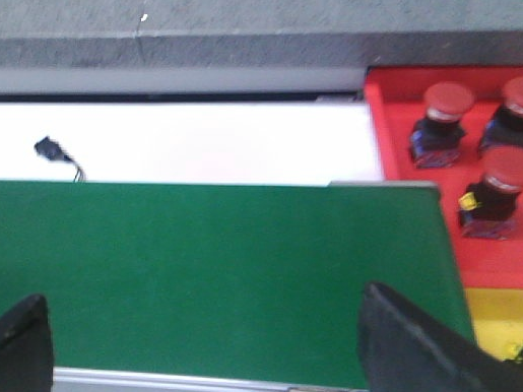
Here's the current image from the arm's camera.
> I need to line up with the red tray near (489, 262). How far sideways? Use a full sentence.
For the fingers to line up with the red tray, the hand should shift 0.224 m right.
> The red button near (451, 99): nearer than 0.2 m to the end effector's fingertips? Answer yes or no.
No.
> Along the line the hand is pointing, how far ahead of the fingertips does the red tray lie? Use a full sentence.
The gripper's remaining advance to be level with the red tray is 0.255 m.
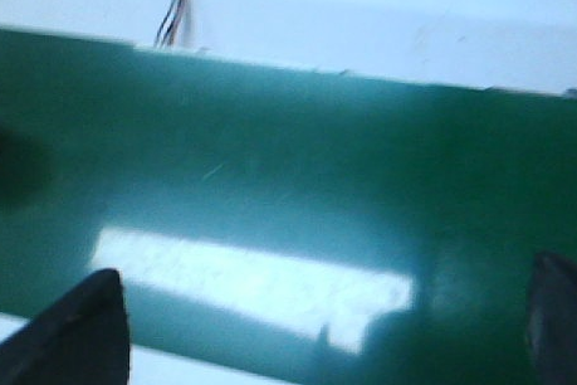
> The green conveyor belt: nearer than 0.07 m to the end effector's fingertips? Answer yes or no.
No.
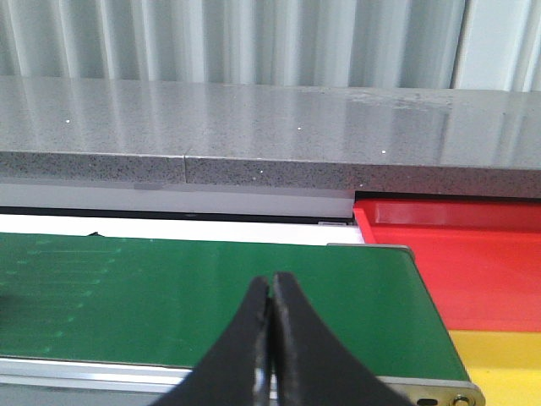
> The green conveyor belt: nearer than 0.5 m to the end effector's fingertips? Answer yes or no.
Yes.
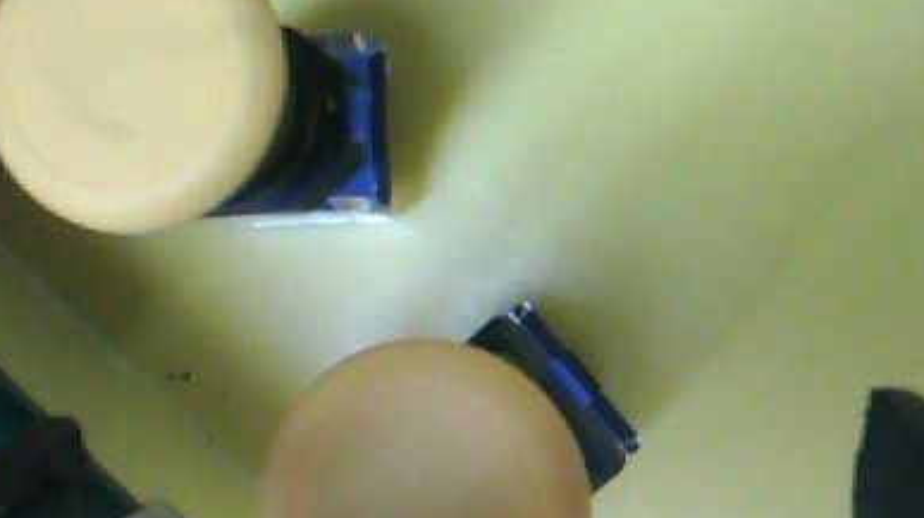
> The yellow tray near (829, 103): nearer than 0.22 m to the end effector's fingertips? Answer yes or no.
Yes.
